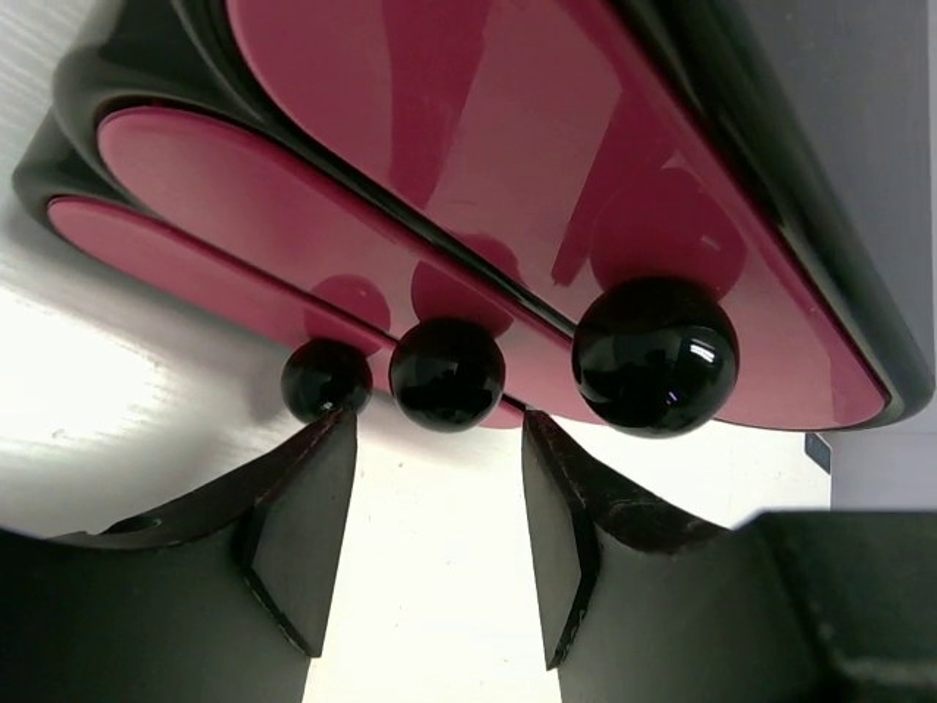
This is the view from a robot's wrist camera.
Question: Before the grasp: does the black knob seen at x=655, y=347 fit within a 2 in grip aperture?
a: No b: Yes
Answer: b: Yes

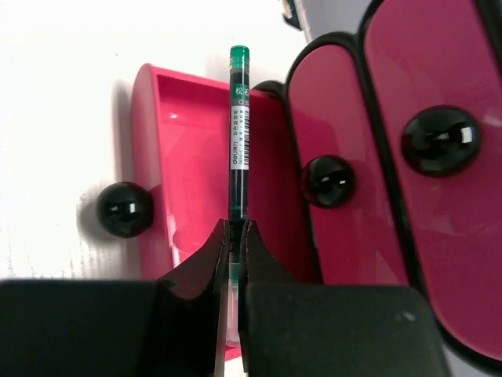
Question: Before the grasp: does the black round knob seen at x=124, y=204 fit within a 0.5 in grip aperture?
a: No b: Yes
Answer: a: No

